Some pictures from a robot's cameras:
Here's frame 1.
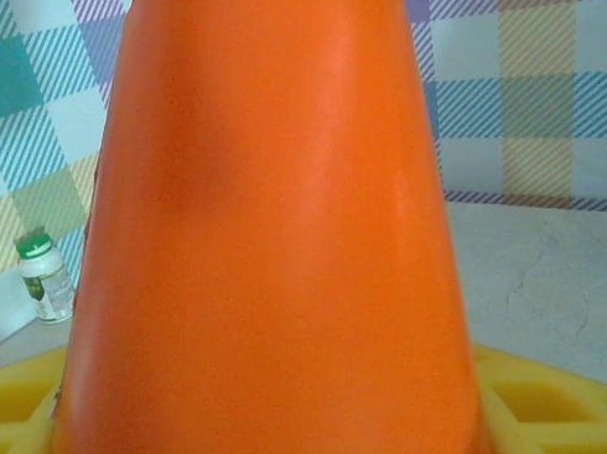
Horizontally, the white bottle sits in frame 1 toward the left.
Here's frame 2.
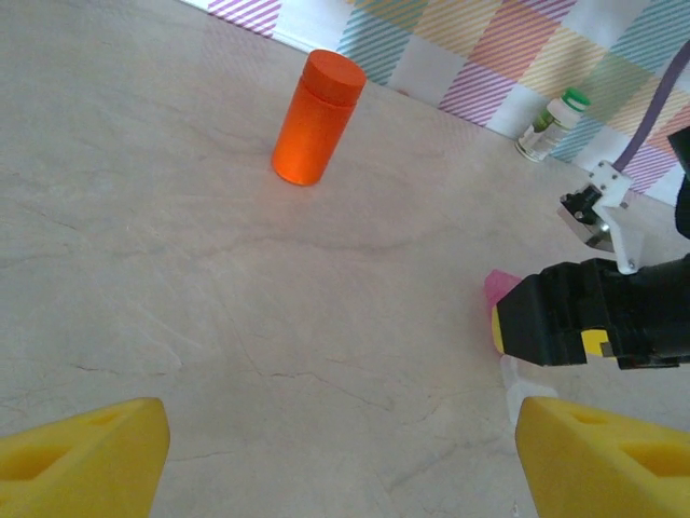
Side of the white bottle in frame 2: right.
